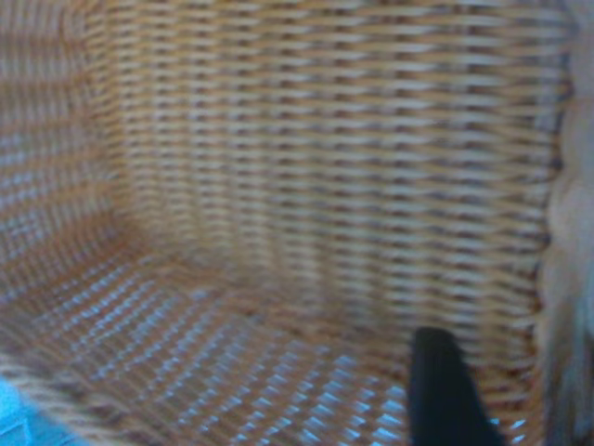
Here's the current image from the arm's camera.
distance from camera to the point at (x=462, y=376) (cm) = 10.2
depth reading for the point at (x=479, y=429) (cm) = 8.6
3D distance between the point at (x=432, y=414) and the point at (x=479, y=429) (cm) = 0.8
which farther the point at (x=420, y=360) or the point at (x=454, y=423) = point at (x=420, y=360)
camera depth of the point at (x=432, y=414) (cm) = 9.1
